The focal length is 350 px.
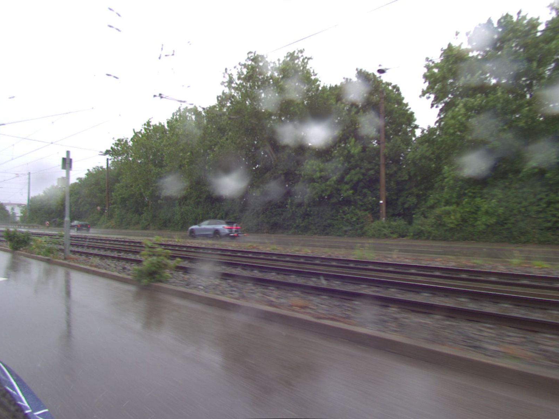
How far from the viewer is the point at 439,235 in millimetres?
24131

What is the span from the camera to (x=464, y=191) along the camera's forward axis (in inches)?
918

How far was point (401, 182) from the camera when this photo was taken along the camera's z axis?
28.1 meters

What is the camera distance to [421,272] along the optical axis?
9.73 meters

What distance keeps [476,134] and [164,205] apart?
119ft

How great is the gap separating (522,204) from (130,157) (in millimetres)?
45230

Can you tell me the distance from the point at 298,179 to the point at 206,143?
13.0 m

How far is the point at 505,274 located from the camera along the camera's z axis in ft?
28.2

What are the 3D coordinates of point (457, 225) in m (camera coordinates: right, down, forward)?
(12.16, 1.06, 23.52)

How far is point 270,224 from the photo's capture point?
34.4 m

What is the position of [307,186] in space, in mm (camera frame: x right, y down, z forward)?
(2526, -2018, 31002)

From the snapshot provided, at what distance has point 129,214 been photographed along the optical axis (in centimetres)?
5466

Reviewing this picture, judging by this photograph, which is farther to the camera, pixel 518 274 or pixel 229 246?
pixel 229 246

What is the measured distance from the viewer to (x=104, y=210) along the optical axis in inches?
2327

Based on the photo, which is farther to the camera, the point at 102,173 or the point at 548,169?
the point at 102,173

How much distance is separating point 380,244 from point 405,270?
13.9 m

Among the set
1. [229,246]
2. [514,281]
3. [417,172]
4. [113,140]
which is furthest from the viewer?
[113,140]

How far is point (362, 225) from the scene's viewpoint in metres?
28.2

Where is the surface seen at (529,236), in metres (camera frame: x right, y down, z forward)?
(15.25, 1.59, 20.86)

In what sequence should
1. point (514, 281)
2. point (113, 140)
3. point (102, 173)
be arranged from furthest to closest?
1. point (102, 173)
2. point (113, 140)
3. point (514, 281)

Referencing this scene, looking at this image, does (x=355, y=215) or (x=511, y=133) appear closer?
(x=511, y=133)

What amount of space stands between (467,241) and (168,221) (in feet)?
118

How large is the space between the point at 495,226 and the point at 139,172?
42.5 meters
